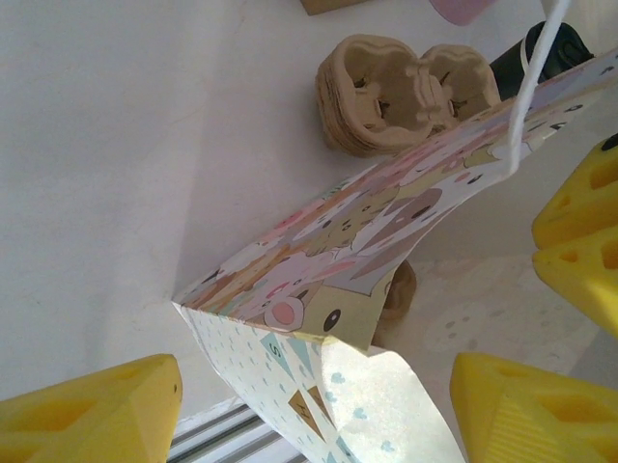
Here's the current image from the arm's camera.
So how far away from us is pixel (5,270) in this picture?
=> Depth: 26.2 cm.
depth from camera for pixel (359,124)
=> Pixel (359,124) sits about 32.2 cm away.
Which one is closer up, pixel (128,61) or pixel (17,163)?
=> Pixel (17,163) is closest.
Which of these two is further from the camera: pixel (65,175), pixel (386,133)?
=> Pixel (386,133).
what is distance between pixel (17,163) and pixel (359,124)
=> 26.3 cm or so.
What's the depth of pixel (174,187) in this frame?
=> About 32.1 cm.
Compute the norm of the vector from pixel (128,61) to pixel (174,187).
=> ~11.5 cm
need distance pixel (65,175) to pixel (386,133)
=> Around 26.2 cm, point to point.
